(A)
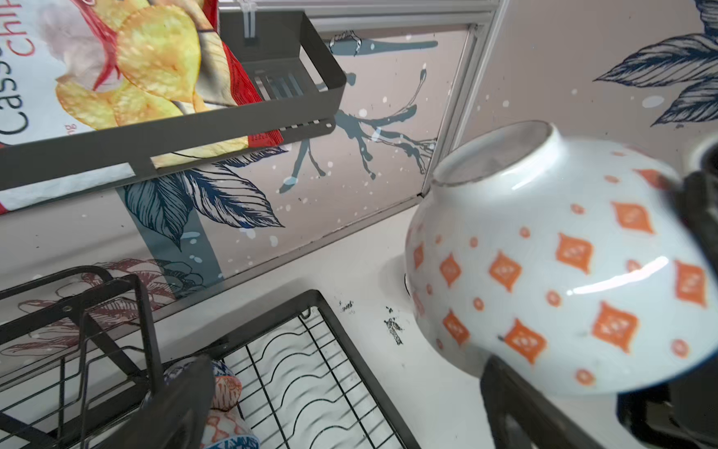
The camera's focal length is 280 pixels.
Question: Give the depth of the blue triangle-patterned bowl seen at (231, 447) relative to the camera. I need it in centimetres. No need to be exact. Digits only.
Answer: 29

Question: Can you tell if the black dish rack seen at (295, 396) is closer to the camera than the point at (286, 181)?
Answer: Yes

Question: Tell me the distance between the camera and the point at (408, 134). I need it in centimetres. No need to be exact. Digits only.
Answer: 64

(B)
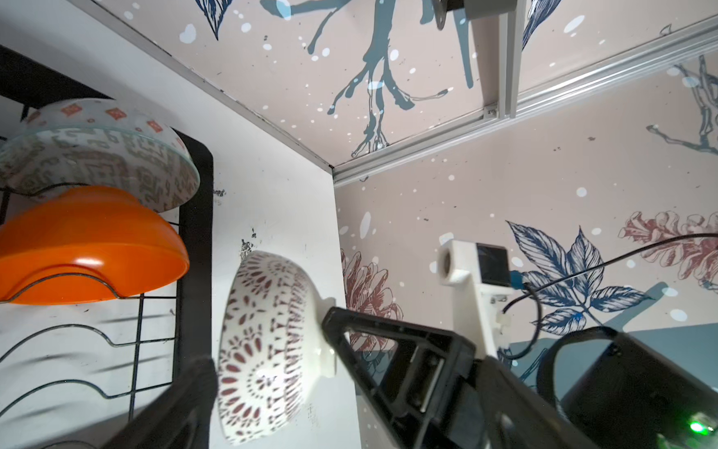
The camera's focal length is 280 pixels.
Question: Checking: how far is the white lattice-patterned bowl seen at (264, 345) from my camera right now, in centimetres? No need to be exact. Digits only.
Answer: 15

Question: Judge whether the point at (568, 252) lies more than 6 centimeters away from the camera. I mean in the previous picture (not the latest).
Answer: Yes

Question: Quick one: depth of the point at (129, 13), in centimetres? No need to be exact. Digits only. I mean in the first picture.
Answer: 19

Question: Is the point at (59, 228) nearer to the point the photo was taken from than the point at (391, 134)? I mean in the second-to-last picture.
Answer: Yes

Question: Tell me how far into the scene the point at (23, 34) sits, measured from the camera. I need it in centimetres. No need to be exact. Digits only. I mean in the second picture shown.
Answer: 22

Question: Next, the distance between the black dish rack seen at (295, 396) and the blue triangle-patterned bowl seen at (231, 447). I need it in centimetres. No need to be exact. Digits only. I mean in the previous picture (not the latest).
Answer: 12

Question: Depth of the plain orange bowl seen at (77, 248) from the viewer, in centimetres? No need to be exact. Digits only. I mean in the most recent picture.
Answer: 15

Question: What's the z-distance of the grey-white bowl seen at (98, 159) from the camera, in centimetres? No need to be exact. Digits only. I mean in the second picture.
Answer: 24

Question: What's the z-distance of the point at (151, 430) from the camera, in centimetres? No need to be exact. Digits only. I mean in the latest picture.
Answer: 7

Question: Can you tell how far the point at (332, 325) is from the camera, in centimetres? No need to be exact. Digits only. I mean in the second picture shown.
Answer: 17

